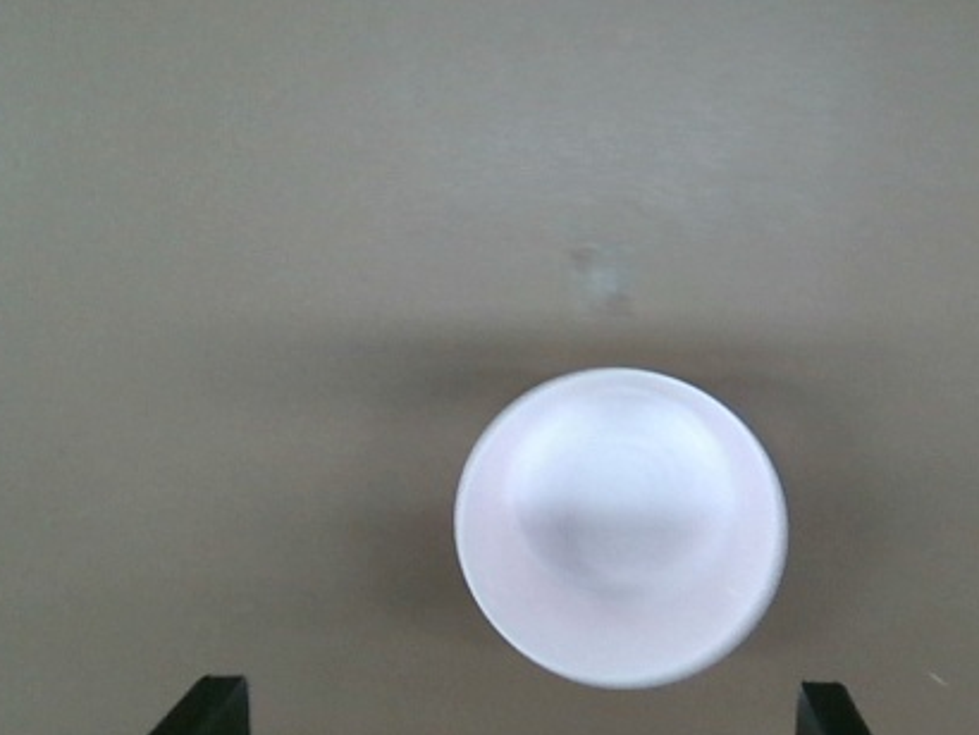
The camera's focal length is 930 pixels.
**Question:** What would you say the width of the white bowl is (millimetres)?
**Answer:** 127

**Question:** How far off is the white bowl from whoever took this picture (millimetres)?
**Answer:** 390

